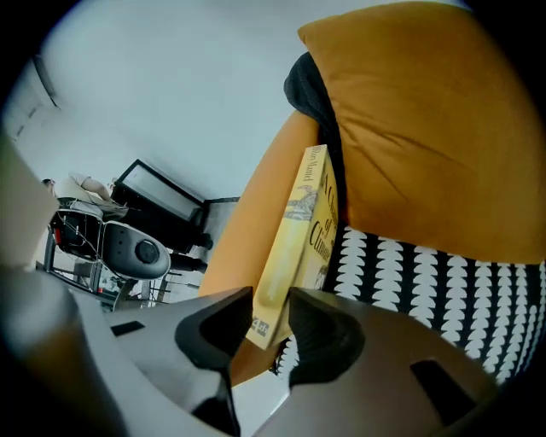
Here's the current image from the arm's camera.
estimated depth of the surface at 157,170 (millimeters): 1024
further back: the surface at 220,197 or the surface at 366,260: surface at 220,197
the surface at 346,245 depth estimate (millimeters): 232
